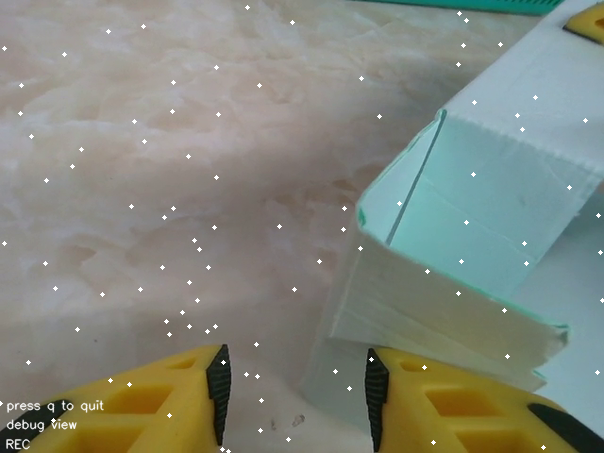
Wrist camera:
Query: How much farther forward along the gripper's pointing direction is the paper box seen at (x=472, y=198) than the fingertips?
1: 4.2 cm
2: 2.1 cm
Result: 2
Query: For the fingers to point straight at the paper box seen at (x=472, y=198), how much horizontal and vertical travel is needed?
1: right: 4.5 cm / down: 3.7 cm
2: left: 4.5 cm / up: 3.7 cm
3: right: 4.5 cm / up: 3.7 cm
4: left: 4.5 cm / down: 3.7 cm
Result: 3
